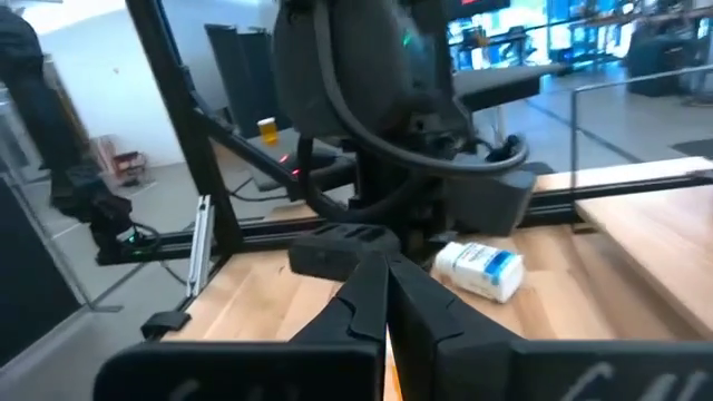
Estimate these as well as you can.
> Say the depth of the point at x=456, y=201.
0.225 m or so.
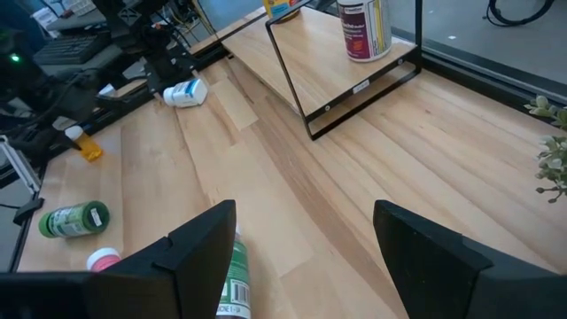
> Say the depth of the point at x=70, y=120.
0.530 m or so.
